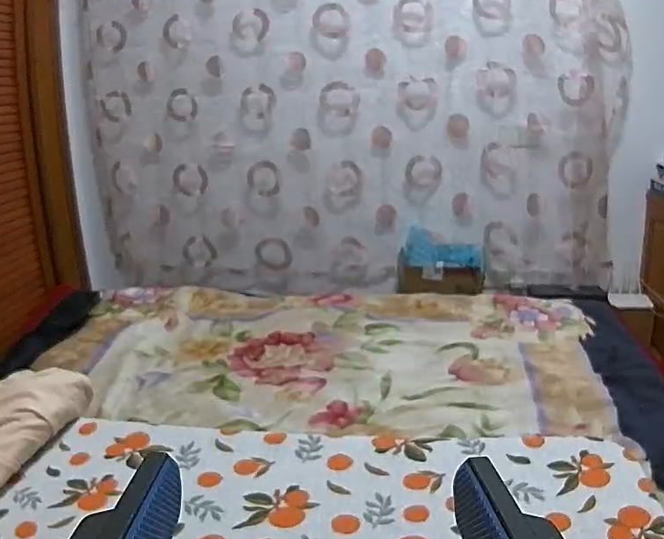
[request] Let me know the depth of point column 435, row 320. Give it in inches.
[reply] 54.4 inches or so.
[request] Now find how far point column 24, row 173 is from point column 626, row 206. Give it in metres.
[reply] About 2.185 metres.
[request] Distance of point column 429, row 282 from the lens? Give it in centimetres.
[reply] Around 197.4 centimetres.
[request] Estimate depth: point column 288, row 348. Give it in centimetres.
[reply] I'd say 129.0 centimetres.
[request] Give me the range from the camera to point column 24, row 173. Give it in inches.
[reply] Its depth is about 49.4 inches.
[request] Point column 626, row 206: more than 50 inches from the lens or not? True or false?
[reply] True.
